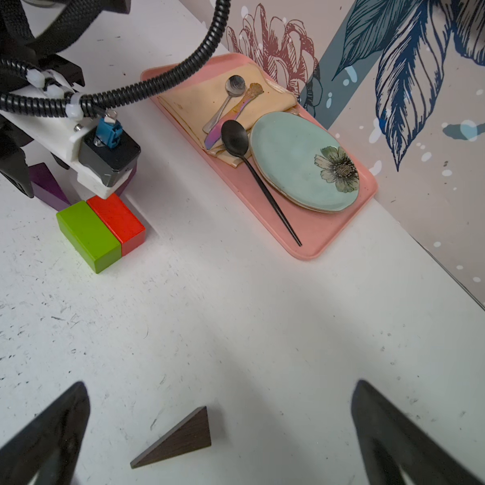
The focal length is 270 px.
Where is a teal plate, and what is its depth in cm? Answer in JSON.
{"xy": [303, 162], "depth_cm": 45.5}
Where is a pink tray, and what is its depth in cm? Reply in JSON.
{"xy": [317, 226], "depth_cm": 40.1}
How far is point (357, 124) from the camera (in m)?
0.493
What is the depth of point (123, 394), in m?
0.235
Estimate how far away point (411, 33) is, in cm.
39.8
